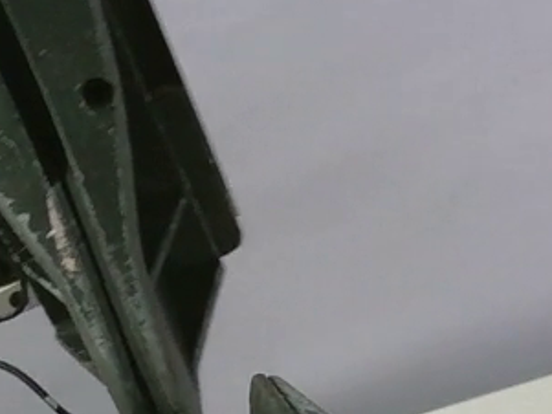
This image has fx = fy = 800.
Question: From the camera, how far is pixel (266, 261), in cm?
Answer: about 64.2 cm

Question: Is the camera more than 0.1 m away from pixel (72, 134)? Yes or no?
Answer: yes

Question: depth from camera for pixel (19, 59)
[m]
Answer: about 0.181 m

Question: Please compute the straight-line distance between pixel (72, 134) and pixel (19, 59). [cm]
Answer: about 2.3 cm

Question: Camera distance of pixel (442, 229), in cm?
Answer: about 62.5 cm

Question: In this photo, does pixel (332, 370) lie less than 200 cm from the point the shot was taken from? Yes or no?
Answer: yes

